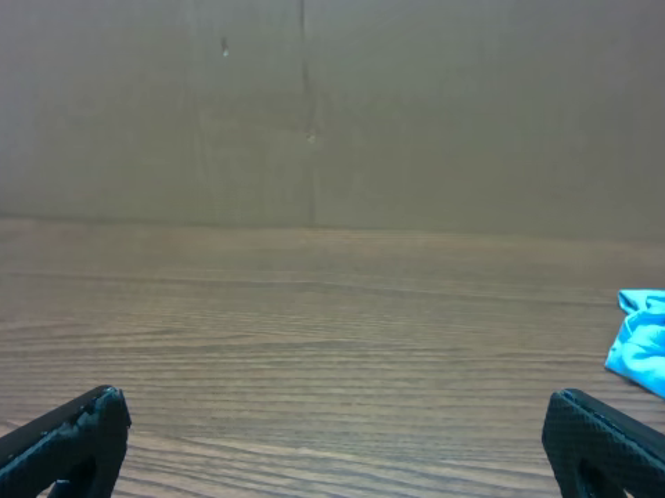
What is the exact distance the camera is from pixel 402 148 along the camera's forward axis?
0.582 metres

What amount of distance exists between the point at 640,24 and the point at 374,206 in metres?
0.363

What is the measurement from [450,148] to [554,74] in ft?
0.468

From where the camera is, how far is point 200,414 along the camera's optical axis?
1.114 feet

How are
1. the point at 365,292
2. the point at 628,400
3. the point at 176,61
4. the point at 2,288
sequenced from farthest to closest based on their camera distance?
1. the point at 176,61
2. the point at 2,288
3. the point at 365,292
4. the point at 628,400

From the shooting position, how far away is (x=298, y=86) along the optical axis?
1.858ft

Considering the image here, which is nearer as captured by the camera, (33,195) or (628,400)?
(628,400)

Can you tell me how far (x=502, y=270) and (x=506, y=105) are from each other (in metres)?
0.200

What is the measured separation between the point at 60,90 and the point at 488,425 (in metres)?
0.664

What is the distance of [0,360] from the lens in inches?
15.81

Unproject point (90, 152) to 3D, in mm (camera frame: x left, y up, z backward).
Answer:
(350, 140, -649)

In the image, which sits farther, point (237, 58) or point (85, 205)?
point (85, 205)

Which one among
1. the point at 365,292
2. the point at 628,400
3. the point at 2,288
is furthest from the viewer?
the point at 2,288

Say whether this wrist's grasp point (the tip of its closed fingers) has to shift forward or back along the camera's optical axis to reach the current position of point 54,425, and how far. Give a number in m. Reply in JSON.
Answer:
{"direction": "back", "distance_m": 0.022}

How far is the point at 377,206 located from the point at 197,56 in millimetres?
304

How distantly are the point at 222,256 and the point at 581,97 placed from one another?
47.7 centimetres

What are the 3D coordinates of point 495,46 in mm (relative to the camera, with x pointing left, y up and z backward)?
(-188, 235, -514)

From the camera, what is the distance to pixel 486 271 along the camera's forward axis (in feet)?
1.713

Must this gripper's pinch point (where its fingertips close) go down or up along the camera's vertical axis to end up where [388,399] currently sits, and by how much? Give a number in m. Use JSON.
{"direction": "down", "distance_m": 0.082}

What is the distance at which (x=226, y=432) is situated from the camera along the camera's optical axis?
1.062 feet

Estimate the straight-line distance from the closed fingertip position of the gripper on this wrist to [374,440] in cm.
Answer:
24.2

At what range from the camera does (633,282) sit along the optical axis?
491mm

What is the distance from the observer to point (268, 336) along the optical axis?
0.425m

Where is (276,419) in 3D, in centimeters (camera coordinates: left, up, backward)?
(4.1, -12.7, -33.3)

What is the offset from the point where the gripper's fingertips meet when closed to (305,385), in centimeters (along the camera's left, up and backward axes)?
(2.2, -7.6, -27.1)

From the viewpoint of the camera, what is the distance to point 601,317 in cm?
43.5

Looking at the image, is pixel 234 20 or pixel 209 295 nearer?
pixel 209 295
